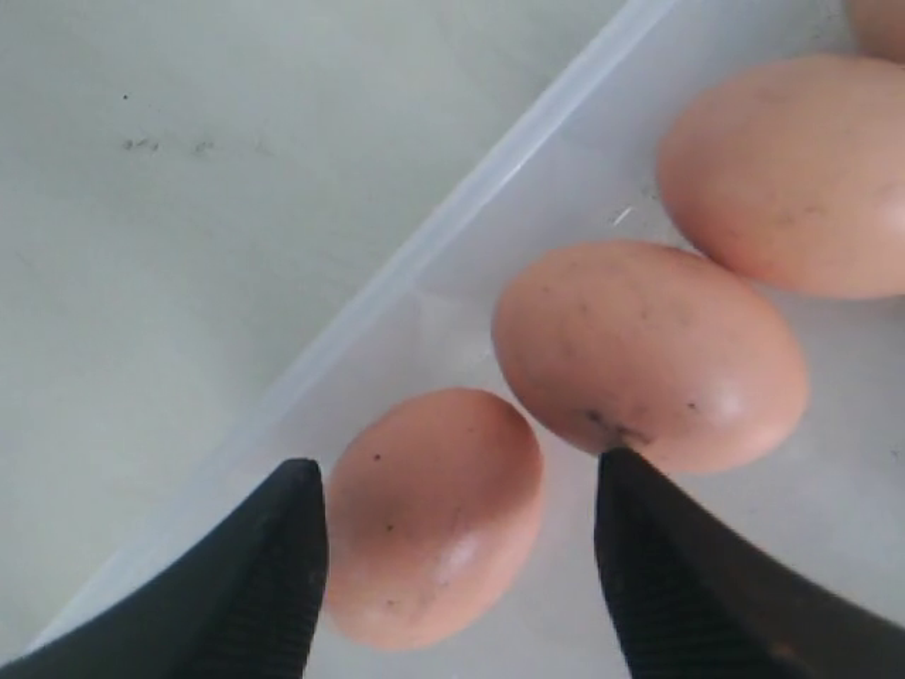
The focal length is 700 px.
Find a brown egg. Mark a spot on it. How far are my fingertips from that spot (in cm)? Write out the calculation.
Where the fingertips would meet: pixel (459, 508), depth: about 12.0 cm
Brown egg: pixel (434, 498), depth: about 13.0 cm
Ahead = object depth - fingertip depth = 13.0 - 12.0 = 1.0 cm
Right of the fingertips: about -0.4 cm
Down from the fingertips: about 0.1 cm
Distance = sqrt(ahead^2 + right^2 + down^2) = sqrt(1.0^2 + (-0.4)^2 + 0.1^2) = 1.1 cm
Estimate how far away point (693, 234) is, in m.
0.131
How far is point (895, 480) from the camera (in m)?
0.141
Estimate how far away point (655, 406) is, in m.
0.116
